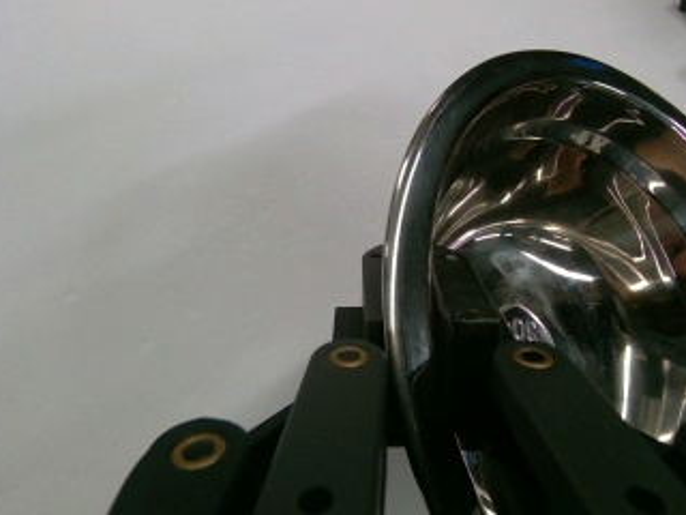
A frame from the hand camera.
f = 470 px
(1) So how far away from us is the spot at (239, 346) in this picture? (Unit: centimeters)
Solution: About 14.8 cm.
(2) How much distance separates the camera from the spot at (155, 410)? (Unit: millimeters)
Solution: It's roughly 134 mm from the lens.
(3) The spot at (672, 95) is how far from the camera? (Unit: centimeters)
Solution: Estimated at 27.6 cm.
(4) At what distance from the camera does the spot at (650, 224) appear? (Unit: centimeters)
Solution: Approximately 16.3 cm.
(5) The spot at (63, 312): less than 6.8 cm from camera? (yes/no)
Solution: no
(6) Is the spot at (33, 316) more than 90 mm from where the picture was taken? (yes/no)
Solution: yes
